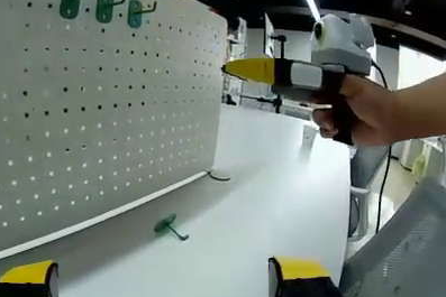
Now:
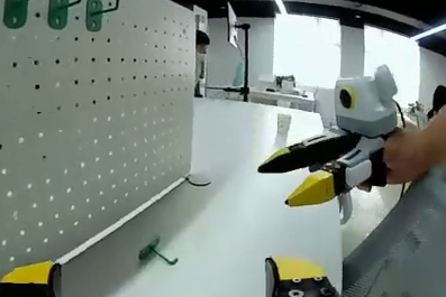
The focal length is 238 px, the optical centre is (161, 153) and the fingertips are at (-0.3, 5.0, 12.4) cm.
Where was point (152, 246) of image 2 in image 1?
[168, 222]
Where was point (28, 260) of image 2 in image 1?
[38, 225]
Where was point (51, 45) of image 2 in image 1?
[97, 36]
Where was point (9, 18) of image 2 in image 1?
[64, 10]
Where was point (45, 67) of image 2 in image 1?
[90, 55]
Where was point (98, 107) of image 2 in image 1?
[132, 95]
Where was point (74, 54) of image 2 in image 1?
[116, 46]
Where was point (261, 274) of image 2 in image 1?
[264, 273]
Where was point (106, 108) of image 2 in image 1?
[139, 97]
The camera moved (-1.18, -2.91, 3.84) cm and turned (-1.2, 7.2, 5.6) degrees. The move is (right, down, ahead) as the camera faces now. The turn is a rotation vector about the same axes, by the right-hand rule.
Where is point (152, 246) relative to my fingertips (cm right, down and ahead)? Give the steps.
Match in image 1: (168, 222)
Lens distortion: too large to triangulate
Depth by eye ≈ 31.7 cm
Right of the camera ≈ -1.3 cm
Down from the camera ≈ 13.1 cm
From the fingertips = (right, down, depth) − fingertips = (-1.3, 13.1, 31.7) − (-0.3, 5.0, 12.4) = (-1.0, 8.1, 19.3) cm
If I closed now, would that point be between the fingertips? no
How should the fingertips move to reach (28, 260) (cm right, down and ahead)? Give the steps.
Match in image 1: (38, 225)
Lens distortion: too large to triangulate
Depth by eye ≈ 23.8 cm
Right of the camera ≈ -16.4 cm
Down from the camera ≈ 13.3 cm
From the fingertips = (right, down, depth) − fingertips = (-16.4, 13.3, 23.8) − (-0.3, 5.0, 12.4) = (-16.1, 8.3, 11.4) cm
If I closed now, would that point be between the fingertips? no
